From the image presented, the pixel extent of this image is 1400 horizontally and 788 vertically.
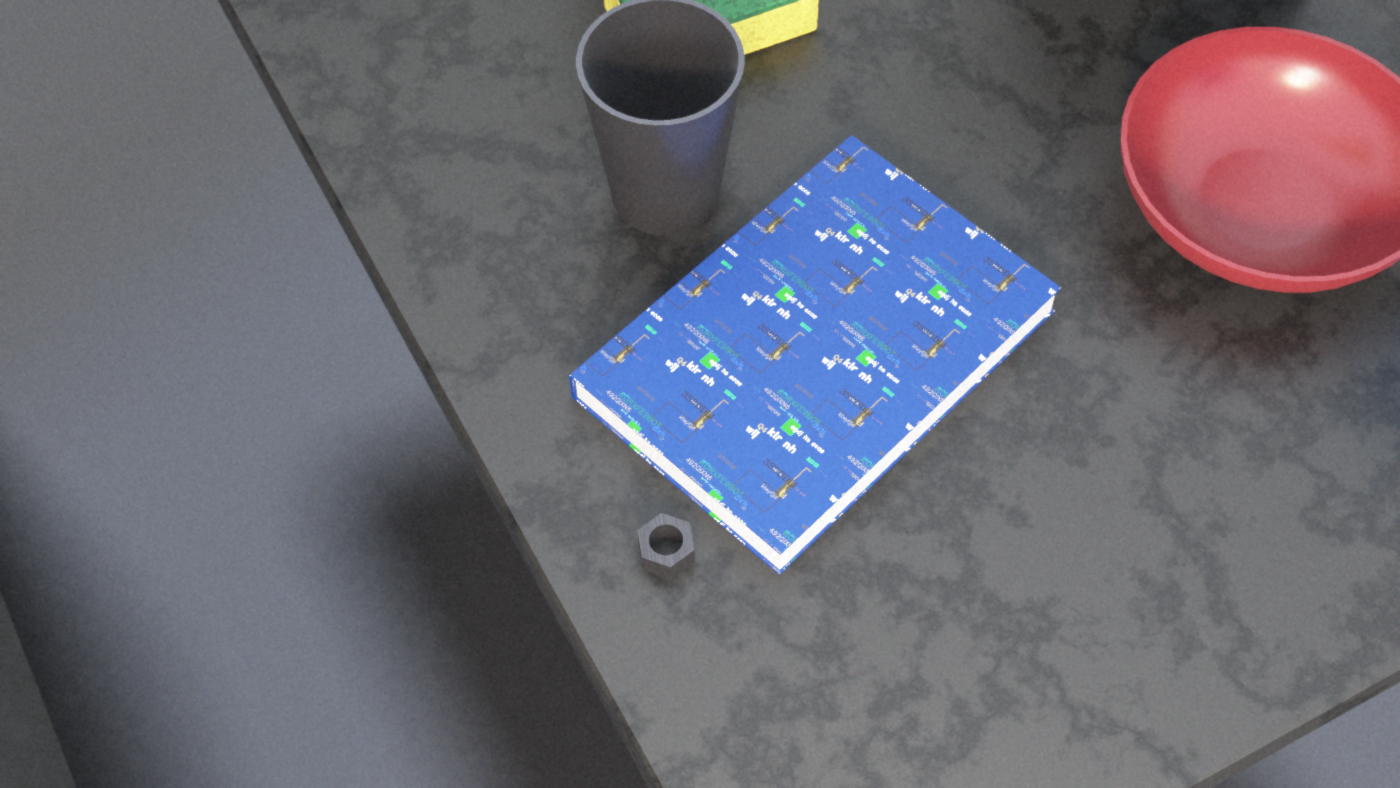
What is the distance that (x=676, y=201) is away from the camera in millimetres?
1009

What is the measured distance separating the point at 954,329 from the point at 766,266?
10.3 cm

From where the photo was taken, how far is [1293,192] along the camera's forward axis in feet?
3.432

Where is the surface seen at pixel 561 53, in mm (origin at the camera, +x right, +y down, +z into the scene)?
(-79, -195, 1107)

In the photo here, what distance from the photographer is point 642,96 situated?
1032 mm

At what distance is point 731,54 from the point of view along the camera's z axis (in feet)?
3.209

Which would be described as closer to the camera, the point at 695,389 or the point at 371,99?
the point at 695,389

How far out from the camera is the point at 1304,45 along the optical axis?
1.051m

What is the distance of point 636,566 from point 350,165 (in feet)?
0.966

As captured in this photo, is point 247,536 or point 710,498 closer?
point 710,498

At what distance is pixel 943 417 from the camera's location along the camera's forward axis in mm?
979

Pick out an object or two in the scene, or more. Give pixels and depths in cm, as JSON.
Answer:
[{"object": "nut", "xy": [663, 530], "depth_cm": 94.0}, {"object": "bowl", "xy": [1269, 157], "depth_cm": 105.9}]

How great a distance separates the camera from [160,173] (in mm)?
2035

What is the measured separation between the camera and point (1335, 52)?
3.434ft

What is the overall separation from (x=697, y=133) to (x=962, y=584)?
256 mm

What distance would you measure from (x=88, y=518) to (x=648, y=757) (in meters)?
1.088

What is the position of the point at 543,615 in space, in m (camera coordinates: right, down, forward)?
(-0.143, 0.202, 1.768)

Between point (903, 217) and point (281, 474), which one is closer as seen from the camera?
point (903, 217)
